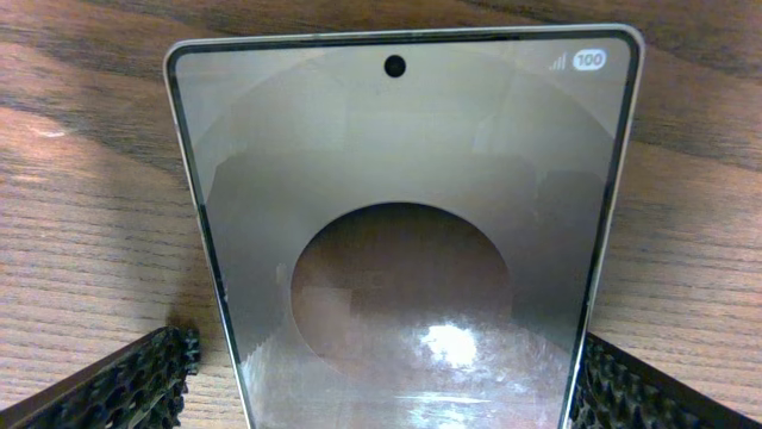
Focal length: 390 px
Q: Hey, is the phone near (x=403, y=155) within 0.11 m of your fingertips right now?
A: Yes
